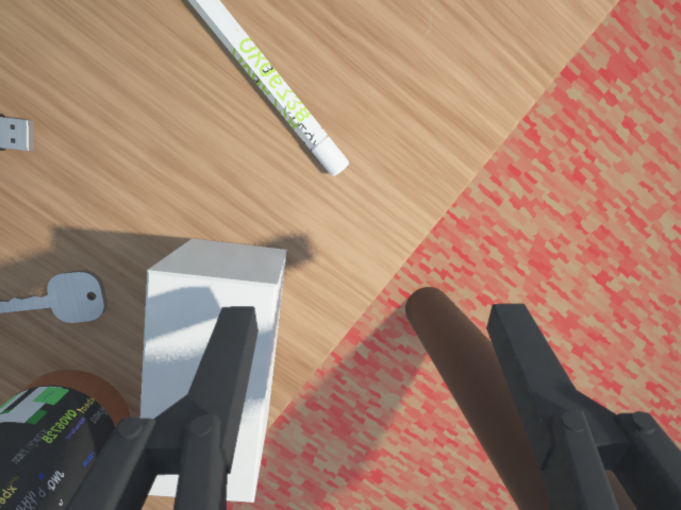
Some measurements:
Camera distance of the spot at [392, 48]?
It's roughly 19.0 cm from the lens.
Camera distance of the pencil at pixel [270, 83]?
It's roughly 18.2 cm from the lens.
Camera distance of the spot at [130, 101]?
It's roughly 18.8 cm from the lens.
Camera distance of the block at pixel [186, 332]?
It's roughly 15.0 cm from the lens.
